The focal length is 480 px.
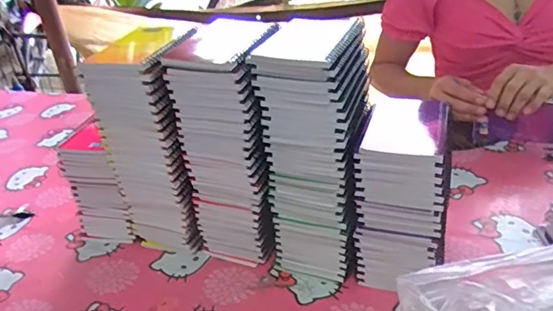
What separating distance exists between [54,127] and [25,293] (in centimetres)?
56.3

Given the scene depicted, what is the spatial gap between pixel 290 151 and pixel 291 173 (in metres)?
0.03

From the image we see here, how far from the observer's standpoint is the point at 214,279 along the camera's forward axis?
612 millimetres

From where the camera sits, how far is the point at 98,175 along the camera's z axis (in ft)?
2.09

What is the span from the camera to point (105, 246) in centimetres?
68.6

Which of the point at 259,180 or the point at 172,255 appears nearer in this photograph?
the point at 259,180

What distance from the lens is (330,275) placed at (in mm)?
591

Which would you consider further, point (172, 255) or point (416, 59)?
point (416, 59)

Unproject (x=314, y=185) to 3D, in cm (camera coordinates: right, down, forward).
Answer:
(4.2, 3.4, 53.7)

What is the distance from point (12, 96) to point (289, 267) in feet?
3.41

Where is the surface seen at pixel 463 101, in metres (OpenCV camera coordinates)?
(0.324, -0.093, 0.845)

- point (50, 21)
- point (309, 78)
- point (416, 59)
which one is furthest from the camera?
point (50, 21)

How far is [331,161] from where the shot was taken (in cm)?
51.2

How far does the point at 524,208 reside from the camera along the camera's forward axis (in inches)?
27.08

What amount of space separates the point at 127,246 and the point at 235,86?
33.3cm

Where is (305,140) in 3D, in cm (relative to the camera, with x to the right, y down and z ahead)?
(3.0, -1.5, 51.2)

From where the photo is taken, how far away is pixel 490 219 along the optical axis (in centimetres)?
66.9

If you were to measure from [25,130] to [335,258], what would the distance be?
0.84m

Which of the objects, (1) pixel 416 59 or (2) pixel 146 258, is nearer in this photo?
(2) pixel 146 258

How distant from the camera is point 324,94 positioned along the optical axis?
0.47 meters

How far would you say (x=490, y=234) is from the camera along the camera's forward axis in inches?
25.33

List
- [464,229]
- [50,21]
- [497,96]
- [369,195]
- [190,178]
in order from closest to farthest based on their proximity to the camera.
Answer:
[369,195] < [190,178] < [464,229] < [497,96] < [50,21]

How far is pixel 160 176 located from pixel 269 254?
0.17 metres
